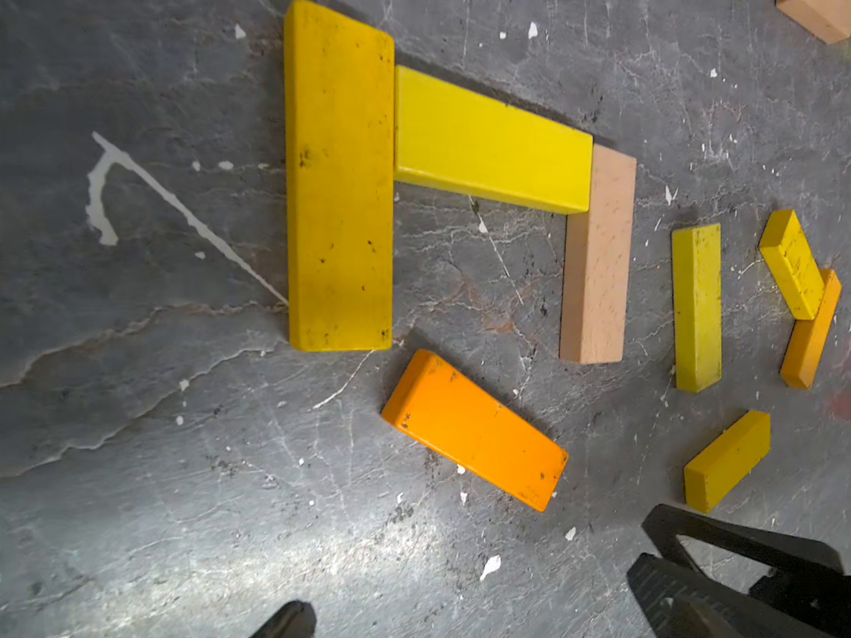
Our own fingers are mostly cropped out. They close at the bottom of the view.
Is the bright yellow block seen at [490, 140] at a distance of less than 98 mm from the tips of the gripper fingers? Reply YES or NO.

NO

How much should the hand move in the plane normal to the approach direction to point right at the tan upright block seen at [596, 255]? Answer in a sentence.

The in-plane displacement from the gripper axis to the tan upright block seen at [596, 255] amounts to 46 mm to the right and 44 mm up.

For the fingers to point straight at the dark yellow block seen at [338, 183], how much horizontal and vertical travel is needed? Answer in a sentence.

Move 45 mm to the left and 76 mm up.

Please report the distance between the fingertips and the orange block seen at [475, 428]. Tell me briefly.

About 85 mm from the orange block seen at [475, 428].

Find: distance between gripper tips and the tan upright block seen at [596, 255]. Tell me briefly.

Estimated at 151 mm.

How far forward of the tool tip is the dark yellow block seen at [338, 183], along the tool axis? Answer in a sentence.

That'd be 79 mm.

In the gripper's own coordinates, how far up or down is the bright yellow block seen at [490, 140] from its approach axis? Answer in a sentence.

The gripper's vertical error to the bright yellow block seen at [490, 140], expressed in its own frame, is 87 mm up.

